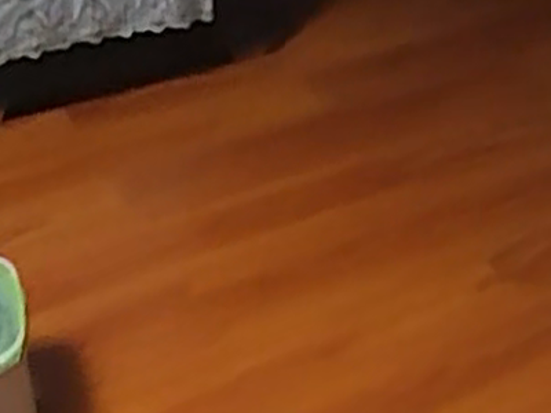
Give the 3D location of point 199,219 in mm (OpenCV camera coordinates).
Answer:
(-167, 30, 2032)

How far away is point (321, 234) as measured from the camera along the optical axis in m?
1.980

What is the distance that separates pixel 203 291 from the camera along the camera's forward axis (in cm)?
190.3

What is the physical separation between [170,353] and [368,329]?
391mm

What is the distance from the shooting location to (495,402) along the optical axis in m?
1.657

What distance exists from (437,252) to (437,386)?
34.5 cm

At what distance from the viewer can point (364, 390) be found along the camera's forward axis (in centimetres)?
169.0

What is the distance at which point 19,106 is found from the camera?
2211 mm

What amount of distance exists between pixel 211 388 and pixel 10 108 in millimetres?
929

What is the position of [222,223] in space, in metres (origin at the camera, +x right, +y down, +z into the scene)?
(-0.115, 0.039, 2.020)

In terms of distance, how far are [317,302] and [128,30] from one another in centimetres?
82.2

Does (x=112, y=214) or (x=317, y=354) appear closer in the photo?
(x=317, y=354)

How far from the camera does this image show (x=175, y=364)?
5.628 feet

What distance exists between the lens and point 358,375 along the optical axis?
1722mm

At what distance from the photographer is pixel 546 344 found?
175.8 cm

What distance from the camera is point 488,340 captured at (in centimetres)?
176.9

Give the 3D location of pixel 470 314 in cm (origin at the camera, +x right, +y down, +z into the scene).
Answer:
(40.0, 22.2, 183.4)

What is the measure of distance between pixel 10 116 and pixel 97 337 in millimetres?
699

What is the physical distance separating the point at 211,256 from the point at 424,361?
0.522 metres

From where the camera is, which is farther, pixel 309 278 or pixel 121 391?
pixel 309 278
